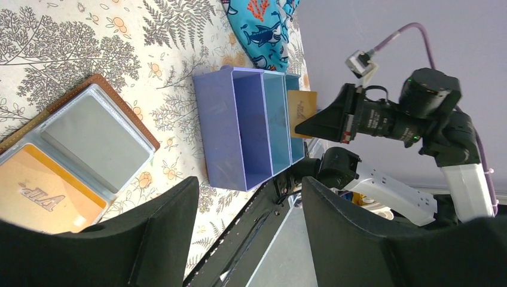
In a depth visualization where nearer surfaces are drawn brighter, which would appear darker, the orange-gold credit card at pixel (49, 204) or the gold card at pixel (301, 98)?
The gold card.
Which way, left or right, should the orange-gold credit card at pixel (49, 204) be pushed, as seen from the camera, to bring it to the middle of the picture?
Right.
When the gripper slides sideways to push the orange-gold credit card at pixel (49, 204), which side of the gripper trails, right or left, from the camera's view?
Right.
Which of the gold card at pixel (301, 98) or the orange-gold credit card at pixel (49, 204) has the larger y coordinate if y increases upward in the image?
The gold card.
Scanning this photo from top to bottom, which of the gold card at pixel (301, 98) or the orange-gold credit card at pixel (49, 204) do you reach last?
The orange-gold credit card.
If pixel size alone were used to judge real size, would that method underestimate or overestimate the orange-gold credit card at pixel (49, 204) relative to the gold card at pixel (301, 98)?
Overestimate.
